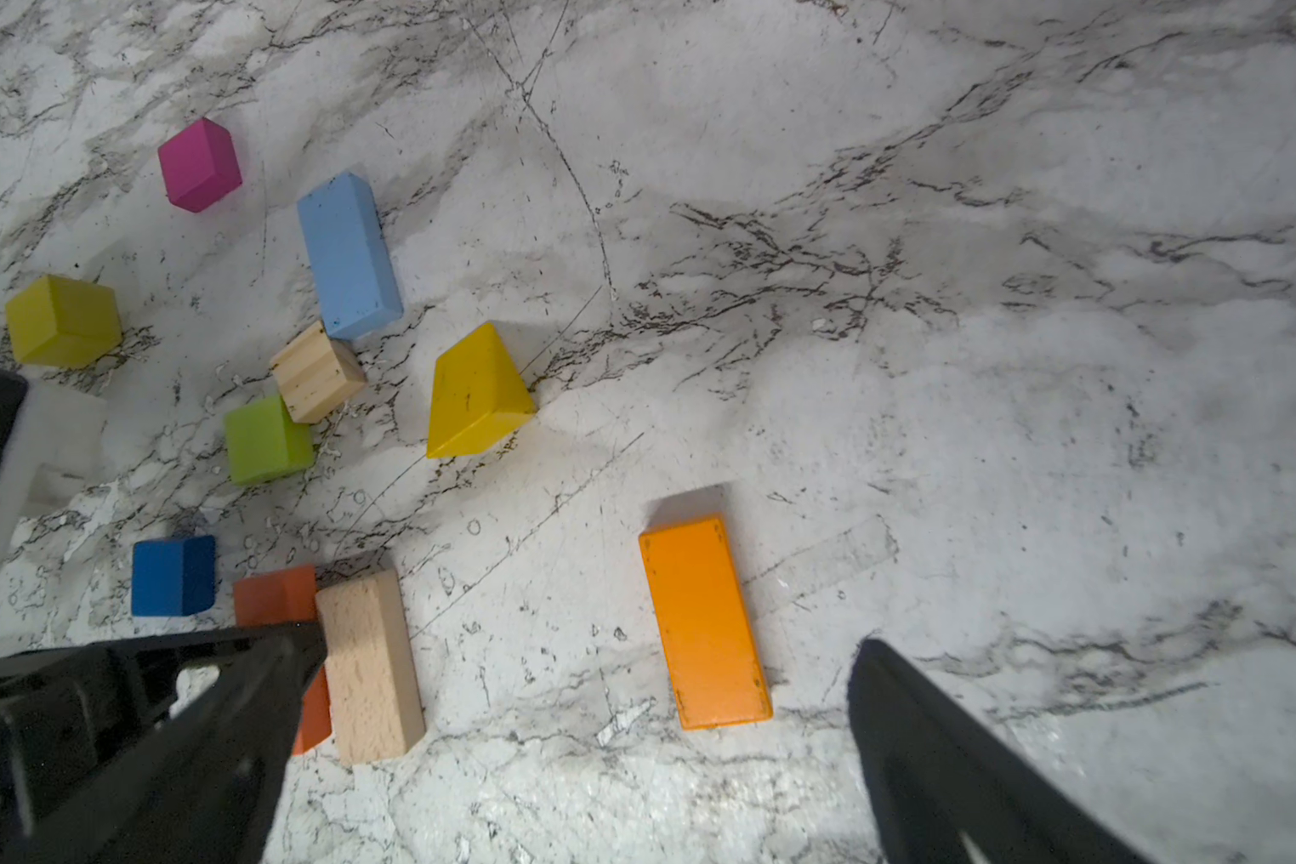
Prompt: Which side should I shove the yellow cube at pixel [62, 321] from, right or left, so it slides out of the frame across the closer side edge?
Response: Right

Prompt: If you trim the photo inward from its left edge, which gets cut off first, the magenta cube at pixel [198, 163] or the wide orange brick at pixel [707, 622]?
Response: The magenta cube

Prompt: If a robot sorting these two by position mixed up its rule and ordered them left-to-right instead of right-to-left, which comes first, the wide orange brick at pixel [707, 622] or the magenta cube at pixel [198, 163]?
Response: The magenta cube

Prompt: To bring the camera into contact with one of the magenta cube at pixel [198, 163] or the wide orange brick at pixel [707, 622], which needs less travel?
Response: The wide orange brick

